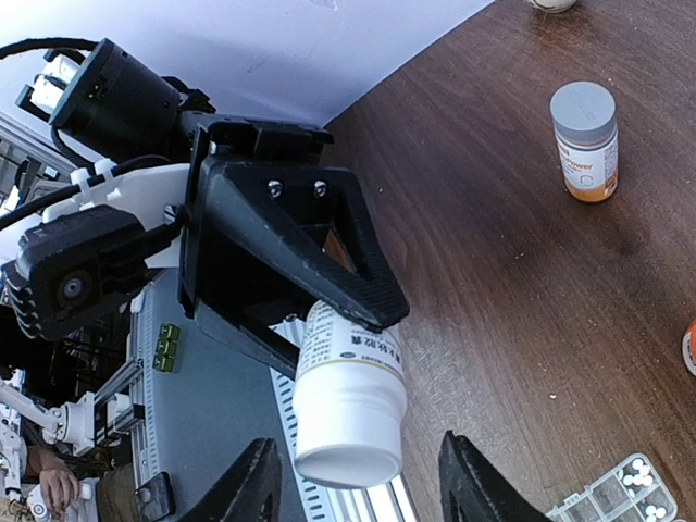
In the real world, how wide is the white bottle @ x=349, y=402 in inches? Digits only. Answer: 1.2
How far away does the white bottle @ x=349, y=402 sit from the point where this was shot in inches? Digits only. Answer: 3.5
